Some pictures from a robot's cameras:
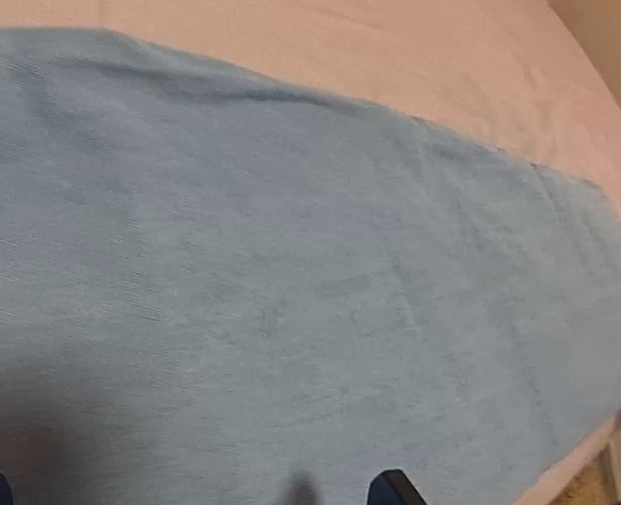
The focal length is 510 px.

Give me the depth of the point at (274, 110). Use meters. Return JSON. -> {"value_m": 0.195}
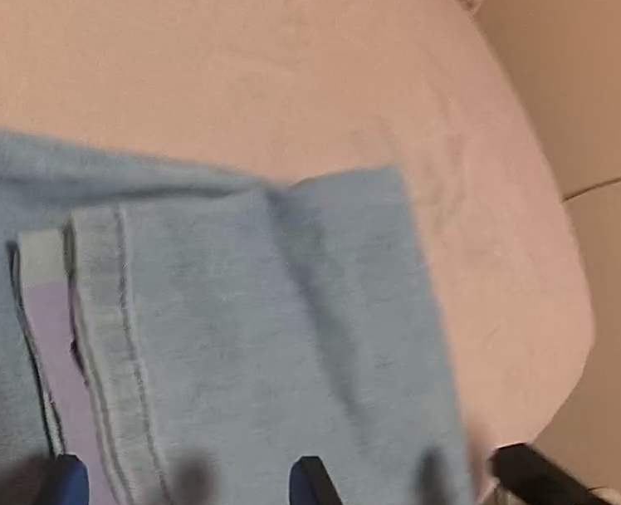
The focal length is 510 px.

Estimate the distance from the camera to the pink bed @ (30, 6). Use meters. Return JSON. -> {"value_m": 0.159}
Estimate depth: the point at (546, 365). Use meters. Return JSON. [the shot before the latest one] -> {"value_m": 0.232}
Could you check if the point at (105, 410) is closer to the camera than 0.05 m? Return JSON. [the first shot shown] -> {"value": false}
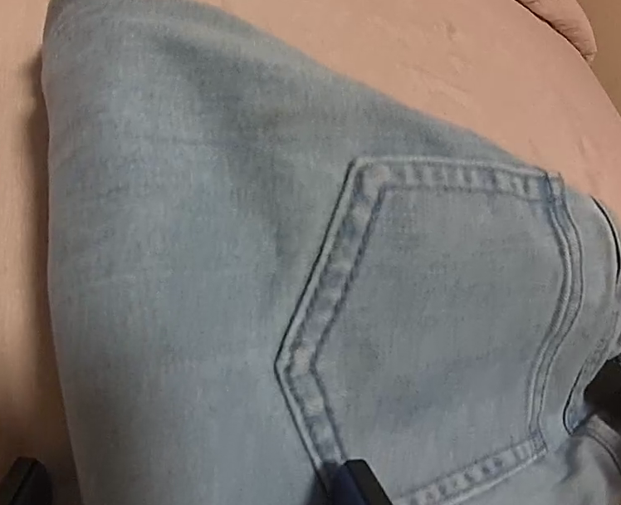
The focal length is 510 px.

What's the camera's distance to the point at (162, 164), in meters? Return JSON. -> {"value_m": 0.112}
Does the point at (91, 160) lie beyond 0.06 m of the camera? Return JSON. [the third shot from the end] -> {"value": true}
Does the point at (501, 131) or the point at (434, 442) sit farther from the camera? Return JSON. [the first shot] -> {"value": "point at (501, 131)"}
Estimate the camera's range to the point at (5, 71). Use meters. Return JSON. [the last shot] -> {"value_m": 0.131}
